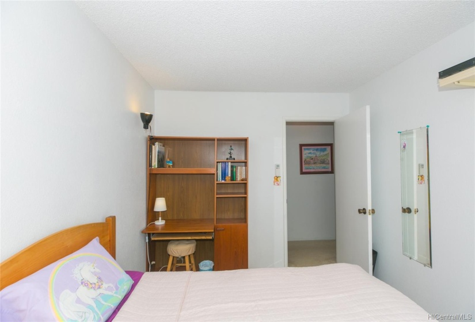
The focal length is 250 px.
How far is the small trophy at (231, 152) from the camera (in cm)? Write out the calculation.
Edges: (230, 145), (231, 160)
Physical span ≈ 20.2 cm
Span in the image = √((231 − 230)² + (160 − 145)²) = 15 px
Distance from the camera = focal length × physical span ÷ span in the image = 250 × 20.2 ÷ 15 = 336.7 cm
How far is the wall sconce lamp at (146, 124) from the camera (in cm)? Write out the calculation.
Edges: (151, 113), (150, 136)
Physical span ≈ 25.5 cm
Span in the image = √((151 − 150)² + (136 − 113)²) = 23 px
Distance from the camera = focal length × physical span ÷ span in the image = 250 × 25.5 ÷ 23 = 277.2 cm
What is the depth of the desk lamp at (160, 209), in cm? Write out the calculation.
Edges: (160, 197), (160, 225)
Physical span ≈ 32.1 cm
Span in the image = 225 − 197 = 28 px
Distance from the camera = focal length × physical span ÷ span in the image = 250 × 32.1 ÷ 28 = 286.6 cm
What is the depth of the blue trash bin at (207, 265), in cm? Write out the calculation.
Edges: (198, 264), (214, 264)
Physical span ≈ 19.0 cm
Span in the image = 214 − 198 = 16 px
Distance from the camera = focal length × physical span ÷ span in the image = 250 × 19.0 ÷ 16 = 296.9 cm
